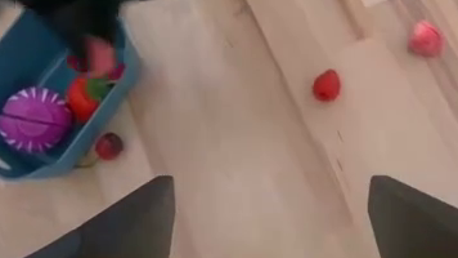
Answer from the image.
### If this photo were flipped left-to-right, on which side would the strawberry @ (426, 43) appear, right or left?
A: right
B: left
B

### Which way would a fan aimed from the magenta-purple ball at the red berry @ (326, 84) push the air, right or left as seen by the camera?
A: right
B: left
A

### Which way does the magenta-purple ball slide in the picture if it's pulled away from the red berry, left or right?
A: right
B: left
B

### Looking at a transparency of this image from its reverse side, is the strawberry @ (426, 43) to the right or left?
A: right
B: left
B

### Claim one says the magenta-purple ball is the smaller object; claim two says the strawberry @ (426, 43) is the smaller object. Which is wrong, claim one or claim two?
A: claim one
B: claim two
A

